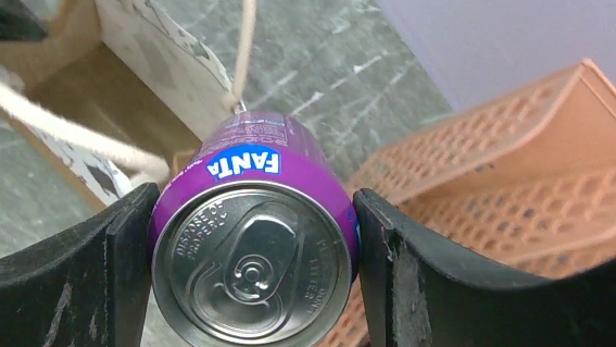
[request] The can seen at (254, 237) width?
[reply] 2.3 inches.
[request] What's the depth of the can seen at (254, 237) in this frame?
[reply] 4.4 inches.
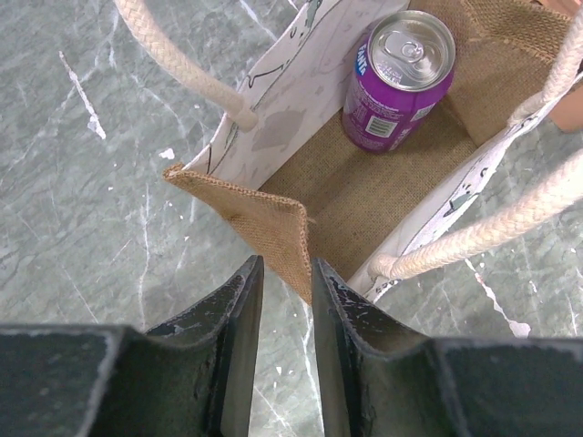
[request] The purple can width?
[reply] 2.4 inches.
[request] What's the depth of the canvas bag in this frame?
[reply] 12.7 inches.
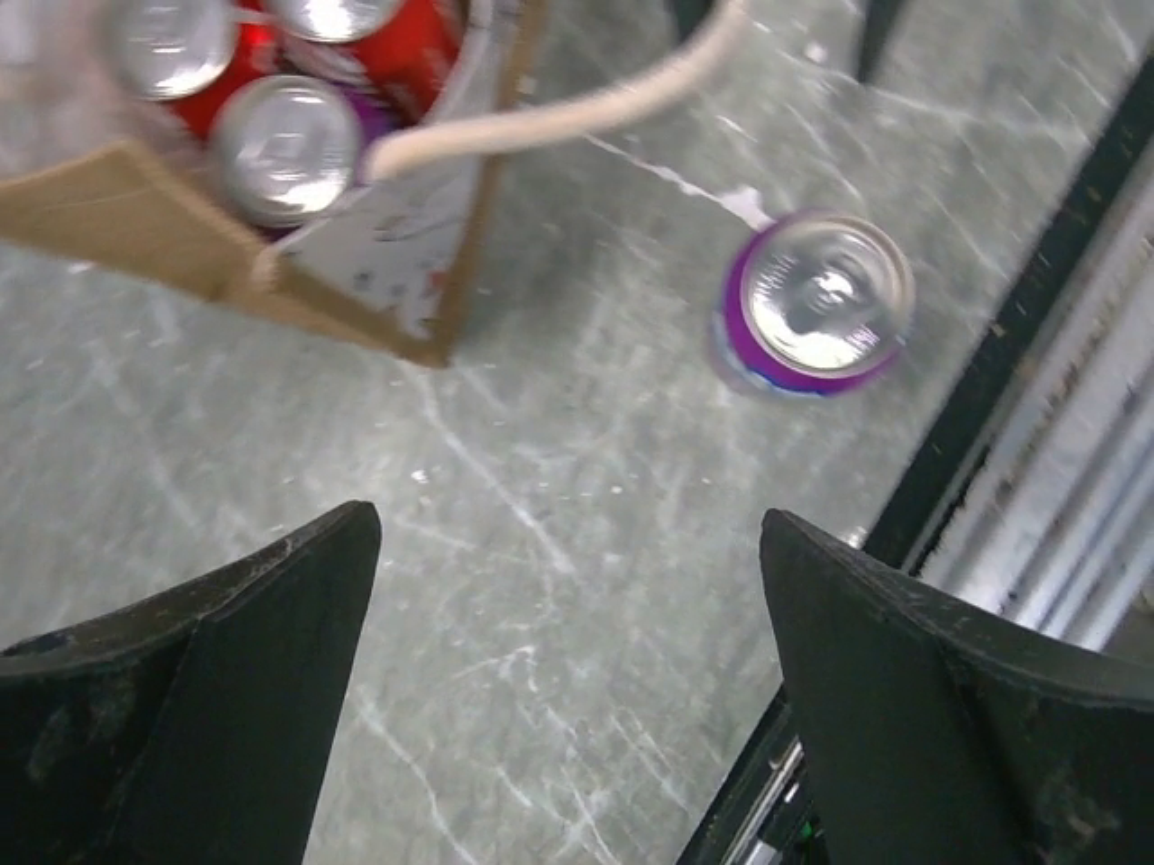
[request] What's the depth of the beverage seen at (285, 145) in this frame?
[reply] 9.8 inches.
